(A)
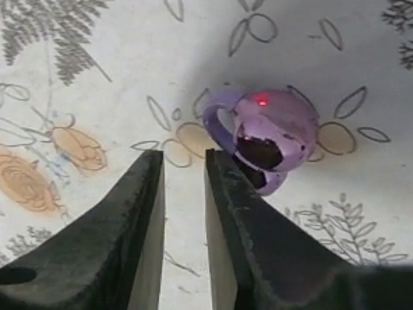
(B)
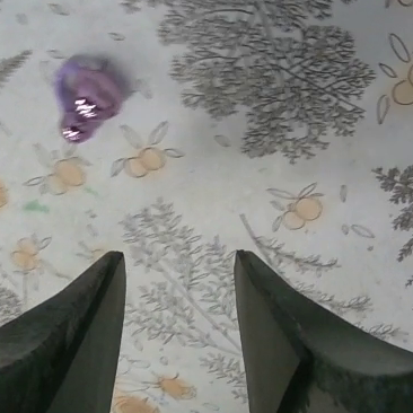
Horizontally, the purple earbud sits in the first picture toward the right.
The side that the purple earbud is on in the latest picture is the left.
